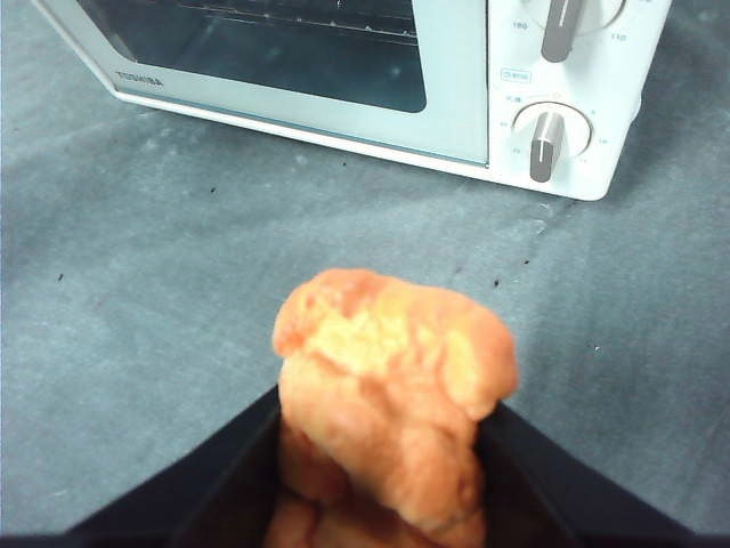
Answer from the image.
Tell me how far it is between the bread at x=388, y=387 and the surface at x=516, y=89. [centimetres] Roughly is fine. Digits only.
18

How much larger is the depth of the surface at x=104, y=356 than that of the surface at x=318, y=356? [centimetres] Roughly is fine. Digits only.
23

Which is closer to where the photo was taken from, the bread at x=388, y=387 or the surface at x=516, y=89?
bread at x=388, y=387

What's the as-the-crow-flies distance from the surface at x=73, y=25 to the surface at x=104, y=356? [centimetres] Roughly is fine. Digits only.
22

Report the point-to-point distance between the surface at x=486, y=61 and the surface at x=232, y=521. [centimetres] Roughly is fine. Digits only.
21

